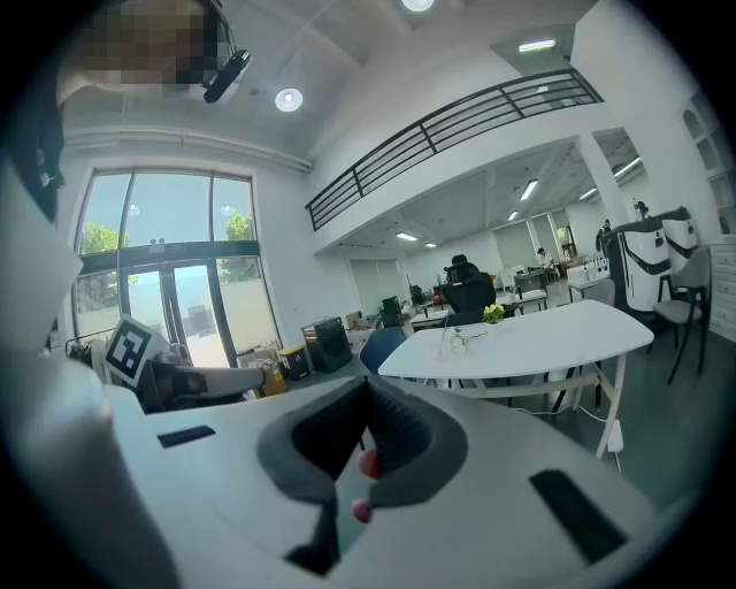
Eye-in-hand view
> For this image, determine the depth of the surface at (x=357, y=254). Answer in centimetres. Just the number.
524.7
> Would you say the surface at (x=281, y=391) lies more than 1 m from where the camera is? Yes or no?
yes
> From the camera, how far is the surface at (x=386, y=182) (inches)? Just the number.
102.5
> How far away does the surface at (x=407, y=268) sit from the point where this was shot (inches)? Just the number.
285.6
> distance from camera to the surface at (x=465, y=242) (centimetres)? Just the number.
616.8
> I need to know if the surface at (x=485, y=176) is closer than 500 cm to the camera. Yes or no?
yes
